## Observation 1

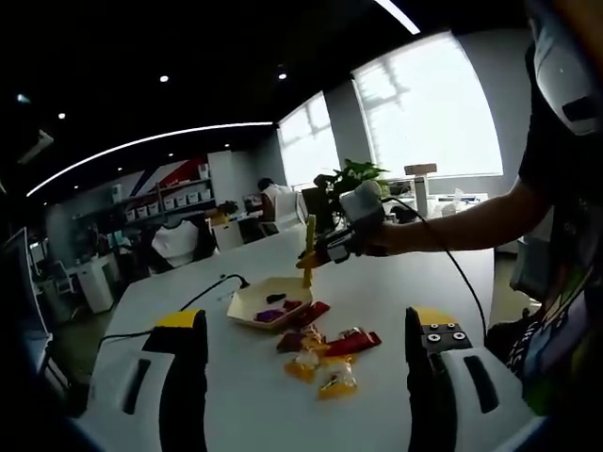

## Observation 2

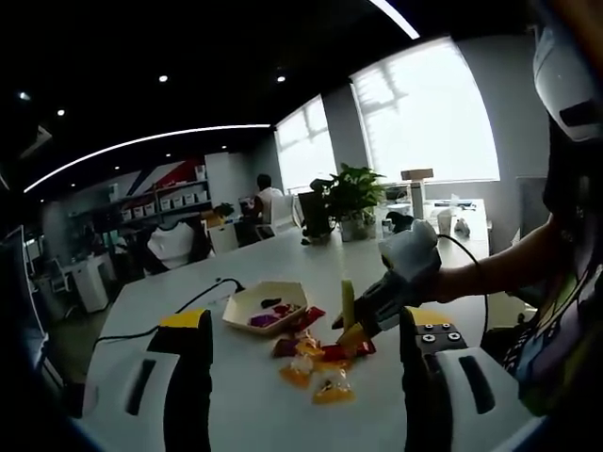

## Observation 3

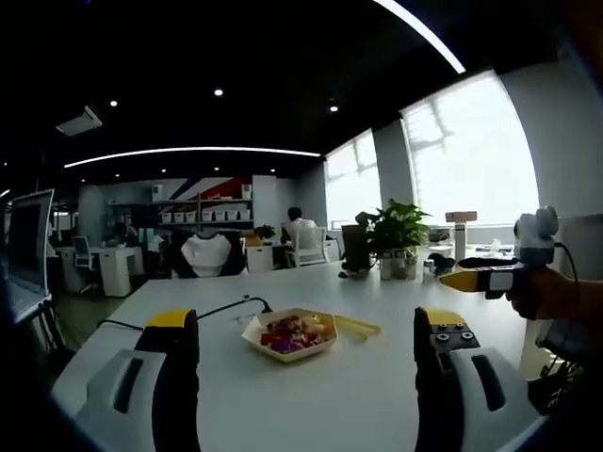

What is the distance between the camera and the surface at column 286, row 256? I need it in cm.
284.7 cm
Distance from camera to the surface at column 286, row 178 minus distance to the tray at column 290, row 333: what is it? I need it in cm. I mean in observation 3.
517.6 cm
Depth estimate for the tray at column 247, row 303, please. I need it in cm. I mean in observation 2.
47.7 cm
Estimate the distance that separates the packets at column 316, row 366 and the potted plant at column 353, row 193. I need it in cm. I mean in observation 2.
76.5 cm
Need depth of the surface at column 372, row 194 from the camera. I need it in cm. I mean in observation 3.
315.4 cm
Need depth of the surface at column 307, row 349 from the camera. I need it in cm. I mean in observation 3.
30.4 cm
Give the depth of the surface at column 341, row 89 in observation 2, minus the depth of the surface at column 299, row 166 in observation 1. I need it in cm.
-141.8 cm
